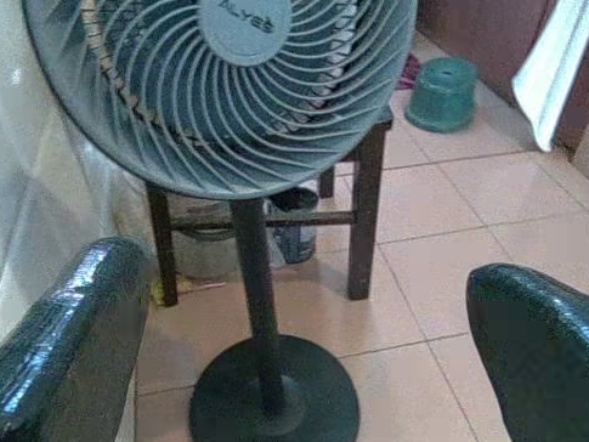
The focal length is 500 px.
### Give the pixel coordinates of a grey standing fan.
(220, 61)

